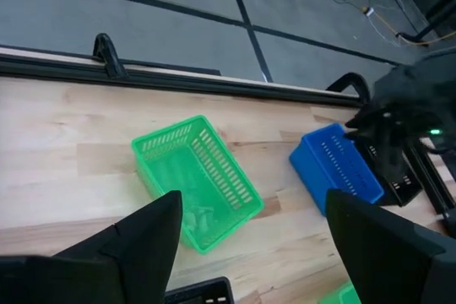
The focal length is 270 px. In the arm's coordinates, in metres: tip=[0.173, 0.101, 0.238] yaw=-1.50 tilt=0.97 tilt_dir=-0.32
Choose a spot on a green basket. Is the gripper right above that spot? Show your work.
Green basket: at (197, 181)
Spot straight below the gripper: (127, 270)
Error right in the picture: about 0.074 m
Error up in the picture: about 0.123 m
Picture right, in the arm's axes = (cos(yaw), sin(yaw)) = (cos(-1.50), sin(-1.50)) = (0.071, -0.997)
Picture up, in the arm's axes = (-sin(yaw), cos(yaw)) = (0.997, 0.071)
Move = error right * picture right + error up * picture up = 0.074 * (0.071, -0.997) + 0.123 * (0.997, 0.071) = (0.128, -0.065) m
New position = tip + move = (0.173, 0.101) + (0.128, -0.065) = (0.301, 0.036) m
Distance to move = sqrt(0.128^2 + (-0.065)^2) = 0.144 m
Lined up (within 0.02 m)? 0.144 >= 0.02, so no
